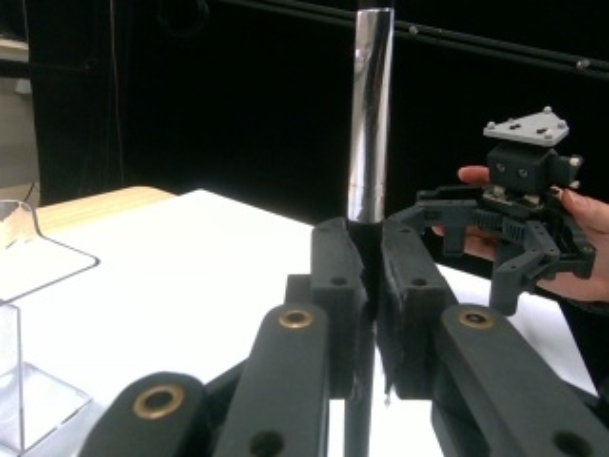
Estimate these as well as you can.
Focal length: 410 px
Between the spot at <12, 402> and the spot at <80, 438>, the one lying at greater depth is the spot at <80, 438>.
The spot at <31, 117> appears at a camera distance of 157.6 centimeters.
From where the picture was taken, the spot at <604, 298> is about 35.0 centimeters away.
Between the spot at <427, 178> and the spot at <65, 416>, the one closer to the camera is the spot at <65, 416>.
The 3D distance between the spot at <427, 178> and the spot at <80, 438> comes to 106.1 centimeters.
